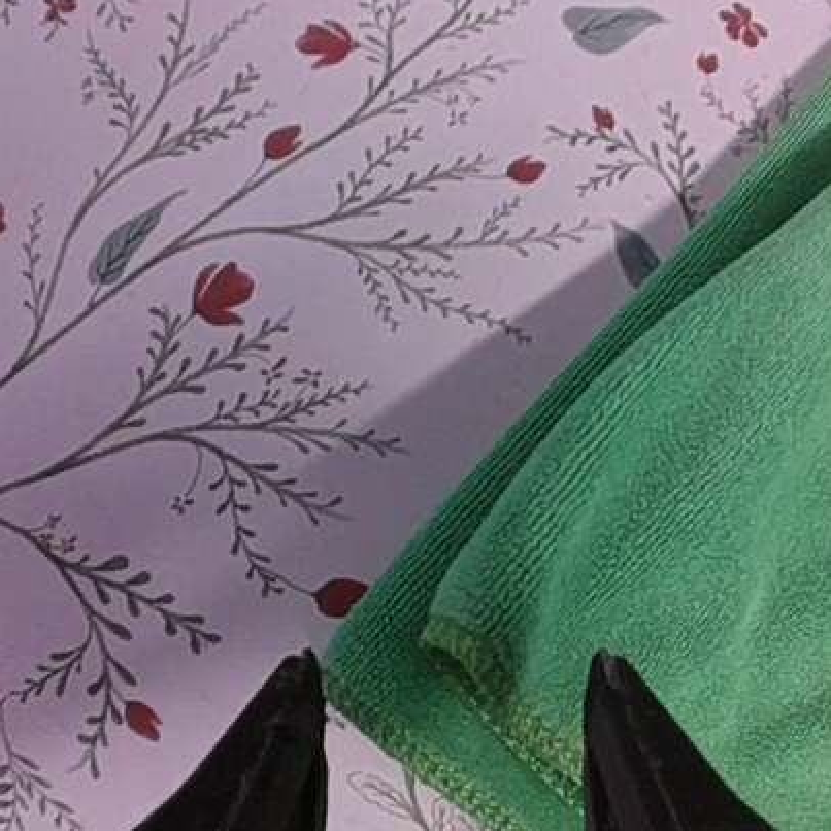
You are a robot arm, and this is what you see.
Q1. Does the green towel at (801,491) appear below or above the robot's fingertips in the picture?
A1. above

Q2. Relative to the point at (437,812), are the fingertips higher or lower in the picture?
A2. higher

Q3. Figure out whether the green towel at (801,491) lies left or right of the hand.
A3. right

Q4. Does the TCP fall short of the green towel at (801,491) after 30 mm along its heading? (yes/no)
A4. yes

